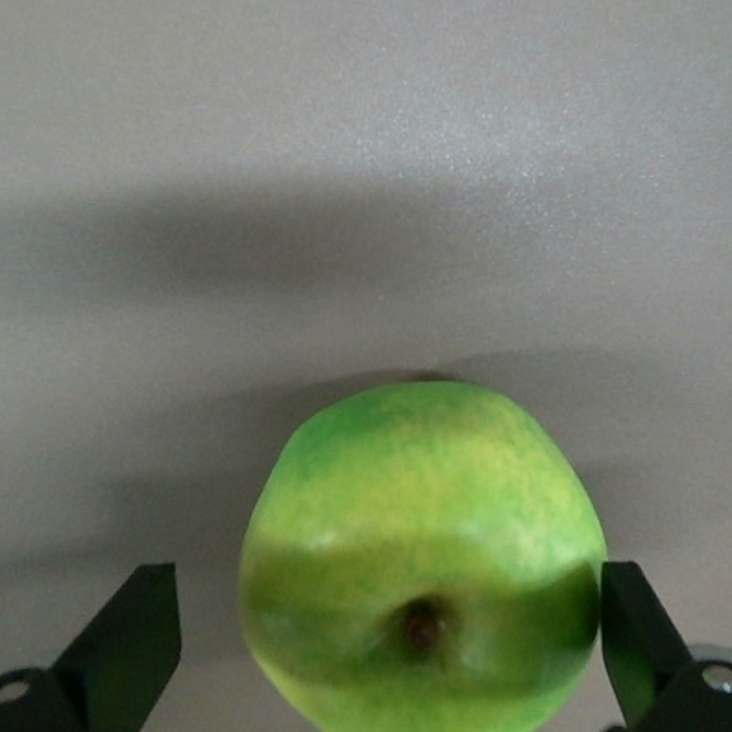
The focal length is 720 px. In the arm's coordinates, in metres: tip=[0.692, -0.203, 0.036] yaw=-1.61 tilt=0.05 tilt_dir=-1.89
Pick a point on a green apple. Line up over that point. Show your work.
Green apple: at (424, 551)
Going straight down, the gripper lands at: (388, 575)
Offset right in the picture ≈ 0.007 m
Offset up in the picture ≈ 0.018 m
Picture right, in the arm's axes = (cos(yaw), sin(yaw)) = (cos(-1.61), sin(-1.61)) = (-0.039, -0.999)
Picture up, in the arm's axes = (-sin(yaw), cos(yaw)) = (0.999, -0.039)
Move = offset right * picture right + offset up * picture up = 0.007 * (-0.039, -0.999) + 0.018 * (0.999, -0.039) = (0.018, -0.008) m
Goal = tip + move = (0.692, -0.203) + (0.018, -0.008) = (0.710, -0.211) m
Length of the move = sqrt(0.018^2 + (-0.008)^2) = 0.01970 m
Lined up before moving (within 0.02 m)? 0.01970 < 0.02, so yes
